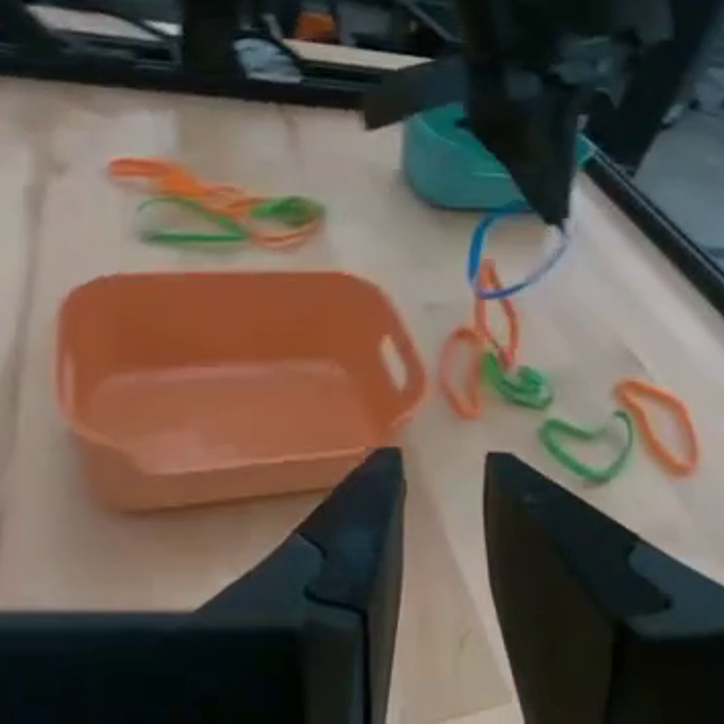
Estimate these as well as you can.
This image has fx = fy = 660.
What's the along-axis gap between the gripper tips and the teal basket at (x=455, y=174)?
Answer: Approx. 17.5 inches.
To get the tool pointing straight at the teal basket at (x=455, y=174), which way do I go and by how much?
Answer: Right 1.8 inches, up 0.4 inches.
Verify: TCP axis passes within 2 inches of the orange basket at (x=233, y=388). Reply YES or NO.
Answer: NO.
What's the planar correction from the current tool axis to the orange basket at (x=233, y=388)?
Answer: Left 3.5 inches, down 3.2 inches.
